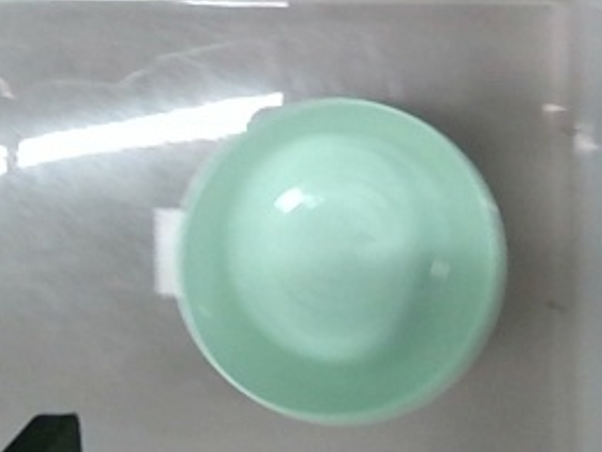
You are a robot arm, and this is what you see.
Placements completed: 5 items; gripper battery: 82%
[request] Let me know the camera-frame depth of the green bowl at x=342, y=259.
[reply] 38.2 centimeters
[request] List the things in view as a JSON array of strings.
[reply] ["green bowl", "grey surface", "white patch", "black object at the corner"]
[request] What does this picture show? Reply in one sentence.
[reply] A round, pale green bowl sits on a shiny grey surface, seen from above, with a bright streak of reflected light beside it.
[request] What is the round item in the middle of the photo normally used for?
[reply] It is normally used for holding or serving food.
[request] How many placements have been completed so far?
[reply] 5 items have been placed so far.
